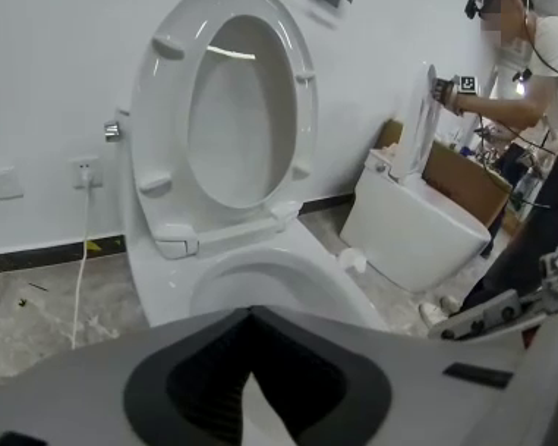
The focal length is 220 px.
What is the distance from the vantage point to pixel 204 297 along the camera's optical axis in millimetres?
427

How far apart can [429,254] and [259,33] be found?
1021mm

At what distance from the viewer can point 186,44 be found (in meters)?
0.22

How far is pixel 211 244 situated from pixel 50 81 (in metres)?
0.55

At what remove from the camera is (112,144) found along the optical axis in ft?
1.56

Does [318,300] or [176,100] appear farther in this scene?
[318,300]

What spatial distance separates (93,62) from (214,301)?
25.05 inches

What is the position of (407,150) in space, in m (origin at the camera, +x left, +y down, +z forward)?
(-0.544, -0.287, 0.845)

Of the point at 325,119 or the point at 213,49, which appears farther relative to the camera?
the point at 325,119

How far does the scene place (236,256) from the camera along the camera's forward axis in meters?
0.41

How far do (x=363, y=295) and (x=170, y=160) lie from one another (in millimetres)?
414

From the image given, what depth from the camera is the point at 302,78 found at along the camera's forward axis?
0.36 m

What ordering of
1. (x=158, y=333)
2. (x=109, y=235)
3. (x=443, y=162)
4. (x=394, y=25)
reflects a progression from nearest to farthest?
(x=158, y=333) → (x=109, y=235) → (x=394, y=25) → (x=443, y=162)

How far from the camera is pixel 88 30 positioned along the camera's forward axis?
10.62 inches

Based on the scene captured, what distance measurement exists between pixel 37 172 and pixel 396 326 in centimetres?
136.0

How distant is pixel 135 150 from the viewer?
0.23 metres

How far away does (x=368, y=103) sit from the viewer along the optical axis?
1.04 metres

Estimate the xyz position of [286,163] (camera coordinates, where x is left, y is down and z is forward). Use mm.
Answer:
(-16, -113, 413)

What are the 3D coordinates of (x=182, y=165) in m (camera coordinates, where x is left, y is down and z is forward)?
(0.134, -0.081, 0.280)

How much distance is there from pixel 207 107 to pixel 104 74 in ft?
1.14

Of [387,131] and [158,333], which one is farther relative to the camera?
[387,131]

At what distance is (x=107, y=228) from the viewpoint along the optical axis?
62.2cm

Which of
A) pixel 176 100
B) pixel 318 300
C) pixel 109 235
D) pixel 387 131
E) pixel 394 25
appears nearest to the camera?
pixel 176 100
